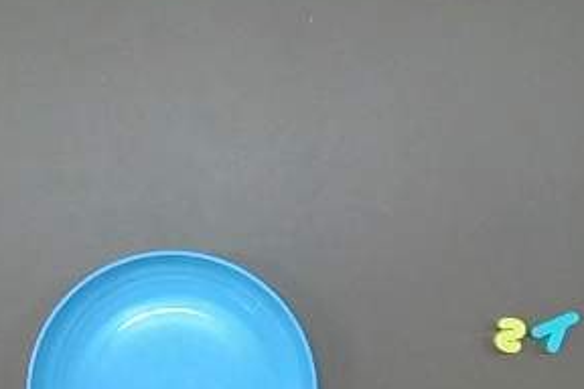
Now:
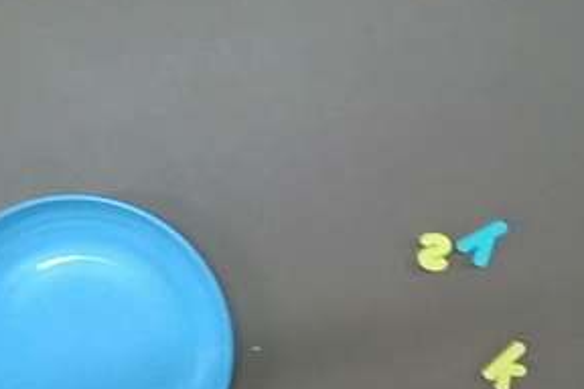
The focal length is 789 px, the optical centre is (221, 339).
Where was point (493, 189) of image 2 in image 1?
[568, 282]
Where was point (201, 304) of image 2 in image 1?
[291, 364]
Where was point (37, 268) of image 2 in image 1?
[141, 316]
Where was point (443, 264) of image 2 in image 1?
[517, 347]
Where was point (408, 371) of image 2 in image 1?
out of view
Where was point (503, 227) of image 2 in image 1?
[575, 318]
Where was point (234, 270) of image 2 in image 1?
[322, 335]
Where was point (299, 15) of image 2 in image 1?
[402, 111]
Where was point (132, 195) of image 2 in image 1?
[235, 257]
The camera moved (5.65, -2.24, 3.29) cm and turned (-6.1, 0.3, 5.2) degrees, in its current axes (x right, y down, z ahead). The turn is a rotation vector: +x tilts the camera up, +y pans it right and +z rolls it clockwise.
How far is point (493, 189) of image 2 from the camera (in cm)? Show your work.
Match in image 1: (568, 282)
Lens distortion: small
With the camera's turn undone = (568, 282) rotated by (6.1, -0.3, -5.2) degrees = (558, 165)
Shift in x = 558 - 493 = 65 px
Pixels from centre = 558 - 221 = 337 px
Depth = (focal length · move right - pixels from centre · move ahead) / shift = (789 · 5.65 - 337 · 3.29) / 65 = (4457.85 - 1108.73) / 65 = 3349.12 / 65 = 51.5 cm
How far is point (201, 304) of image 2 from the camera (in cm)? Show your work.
Match in image 1: (291, 364)
Lens distortion: small
With the camera's turn undone = (291, 364) rotated by (6.1, -0.3, -5.2) degrees = (285, 274)
Shift in x = 285 - 201 = 84 px
Pixels from centre = 285 - 221 = 64 px
Depth = (focal length · move right - pixels from centre · move ahead) / shift = (789 · 5.65 - 64 · 3.29) / 84 = (4457.85 - 210.56) / 84 = 4247.29 / 84 = 50.6 cm
